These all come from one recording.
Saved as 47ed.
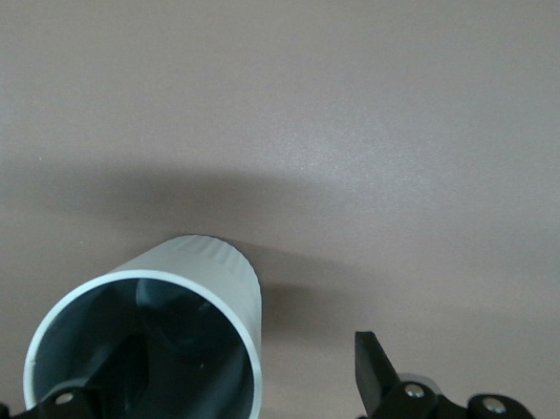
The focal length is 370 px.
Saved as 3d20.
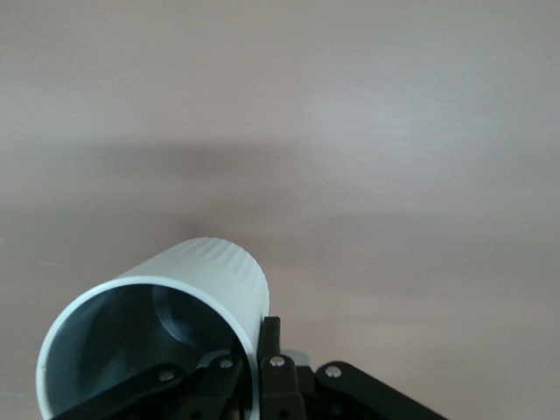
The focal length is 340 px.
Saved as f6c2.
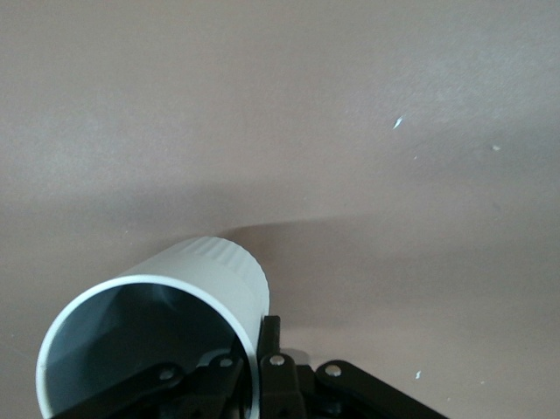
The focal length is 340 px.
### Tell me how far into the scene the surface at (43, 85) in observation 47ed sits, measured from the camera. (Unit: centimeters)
20.5 centimetres.

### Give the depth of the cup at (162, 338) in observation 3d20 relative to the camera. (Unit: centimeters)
19.2 centimetres.

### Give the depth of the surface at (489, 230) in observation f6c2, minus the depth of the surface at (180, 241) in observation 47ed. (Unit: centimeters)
3.1 centimetres.

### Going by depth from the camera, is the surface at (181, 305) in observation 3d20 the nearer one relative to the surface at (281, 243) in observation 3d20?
Yes.

